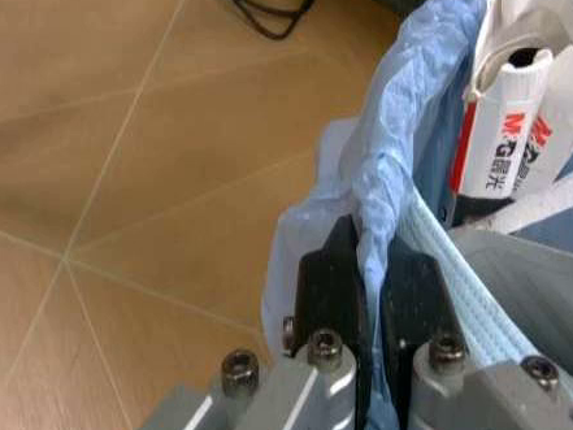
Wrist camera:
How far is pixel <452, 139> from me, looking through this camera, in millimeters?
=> 159 millimeters
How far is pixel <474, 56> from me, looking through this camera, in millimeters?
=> 135 millimeters
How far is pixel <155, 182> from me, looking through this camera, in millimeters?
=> 521 millimeters
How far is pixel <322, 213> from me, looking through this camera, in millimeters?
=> 143 millimeters
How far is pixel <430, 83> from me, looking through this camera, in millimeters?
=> 136 millimeters
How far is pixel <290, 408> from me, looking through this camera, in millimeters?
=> 73 millimeters
